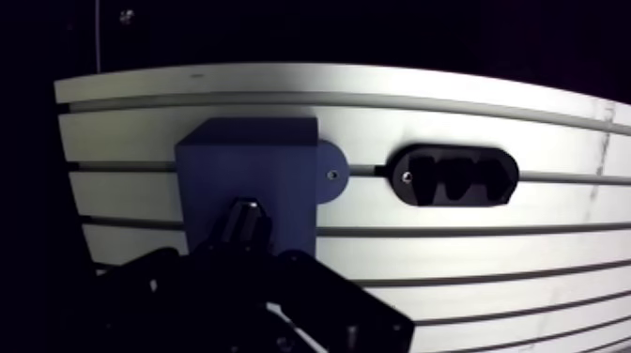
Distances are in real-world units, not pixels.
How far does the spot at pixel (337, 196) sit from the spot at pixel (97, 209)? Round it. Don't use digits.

twenty centimetres

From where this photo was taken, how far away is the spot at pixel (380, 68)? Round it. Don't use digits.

twenty-three centimetres

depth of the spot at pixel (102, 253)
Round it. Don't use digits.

twenty-nine centimetres

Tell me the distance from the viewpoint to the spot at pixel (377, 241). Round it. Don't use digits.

twenty-eight centimetres

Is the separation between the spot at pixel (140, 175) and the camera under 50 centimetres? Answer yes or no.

yes

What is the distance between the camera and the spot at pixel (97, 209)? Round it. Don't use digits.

twenty-seven centimetres

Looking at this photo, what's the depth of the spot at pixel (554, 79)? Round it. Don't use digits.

twenty-two centimetres

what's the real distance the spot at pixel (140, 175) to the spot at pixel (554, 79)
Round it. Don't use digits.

thirty-three centimetres

